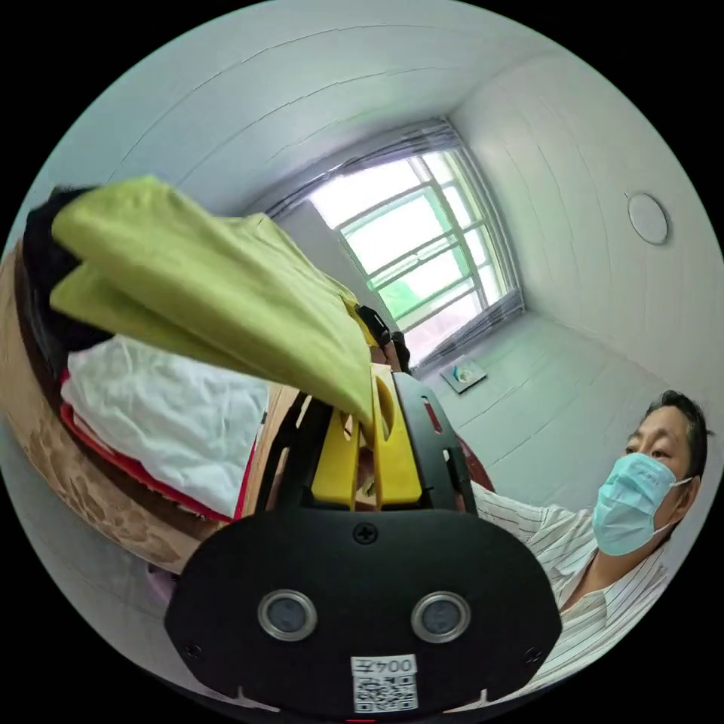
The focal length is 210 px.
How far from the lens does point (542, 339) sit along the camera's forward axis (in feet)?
9.472

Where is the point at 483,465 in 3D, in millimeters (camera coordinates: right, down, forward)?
(1385, 1125, 2115)

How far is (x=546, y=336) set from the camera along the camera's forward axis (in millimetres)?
2874

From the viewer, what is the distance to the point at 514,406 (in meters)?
2.486

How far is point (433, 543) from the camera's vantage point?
0.140 ft

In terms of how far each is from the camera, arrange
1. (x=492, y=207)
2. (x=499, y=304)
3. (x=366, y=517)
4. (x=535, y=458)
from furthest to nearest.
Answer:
1. (x=499, y=304)
2. (x=492, y=207)
3. (x=535, y=458)
4. (x=366, y=517)

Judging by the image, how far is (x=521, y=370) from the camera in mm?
2777

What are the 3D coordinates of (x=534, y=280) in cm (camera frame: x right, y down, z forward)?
(301.5, -156.7, 287.0)

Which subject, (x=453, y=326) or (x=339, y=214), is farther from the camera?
(x=453, y=326)

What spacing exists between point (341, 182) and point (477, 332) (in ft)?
10.913

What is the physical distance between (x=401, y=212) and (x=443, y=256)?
97.6cm

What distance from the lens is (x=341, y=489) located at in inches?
2.51

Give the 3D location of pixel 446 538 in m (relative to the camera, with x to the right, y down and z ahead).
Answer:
(0.022, 0.045, 0.044)

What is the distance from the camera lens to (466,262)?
3.161 m

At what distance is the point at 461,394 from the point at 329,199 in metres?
3.467

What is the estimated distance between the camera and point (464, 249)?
302.6cm

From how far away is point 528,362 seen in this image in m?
2.797

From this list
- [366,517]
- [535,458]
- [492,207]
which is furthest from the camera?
[492,207]

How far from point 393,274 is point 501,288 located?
7.587 feet

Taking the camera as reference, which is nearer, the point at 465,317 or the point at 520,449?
the point at 520,449

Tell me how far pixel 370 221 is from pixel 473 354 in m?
2.759

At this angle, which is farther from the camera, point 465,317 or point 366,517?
point 465,317

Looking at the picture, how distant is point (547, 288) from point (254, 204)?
467.6 centimetres
